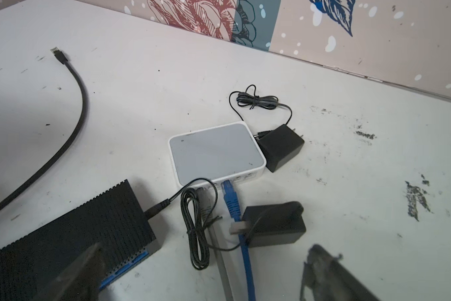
**Question:** To push the white switch at <215, 157> away from the free plug at <57, 53>, should I put my hand on the right or left side of the white switch at <215, 157>, as seen from the camera?
**Answer:** Left.

**Question:** Which side of the free plug at <57, 53> is the white switch at <215, 157> on, left or right?
**Answer:** Right.

**Question:** At a constant speed, which of the white switch at <215, 157> or the free plug at <57, 53> would the camera reach sooner if heading straight for it?
**Answer:** The white switch.

**Question:** If they were matching objects, which would take up more pixels in this wrist-camera shot, the free plug at <57, 53> or the white switch at <215, 157>?
**Answer:** The white switch.

